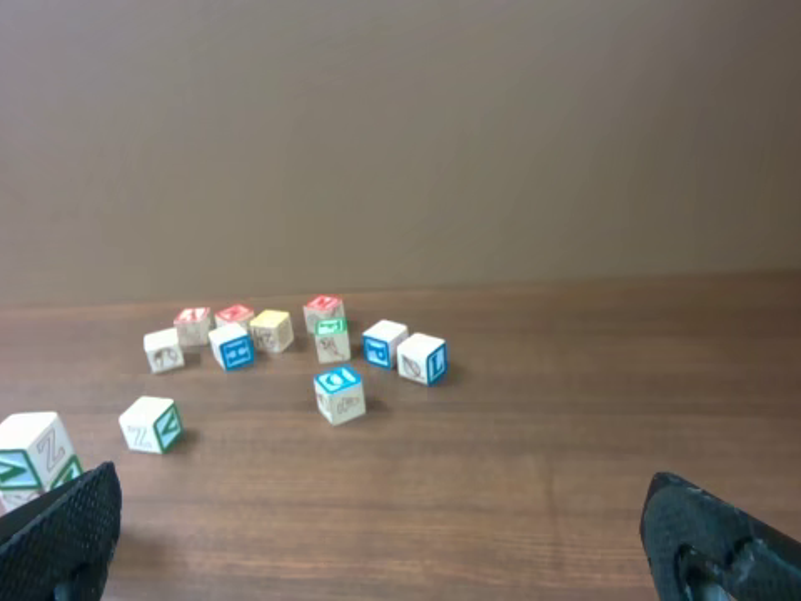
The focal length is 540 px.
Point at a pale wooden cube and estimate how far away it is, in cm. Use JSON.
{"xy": [151, 424], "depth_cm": 39.8}
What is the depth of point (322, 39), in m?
0.539
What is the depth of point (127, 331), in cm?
61.3
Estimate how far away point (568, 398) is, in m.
0.423
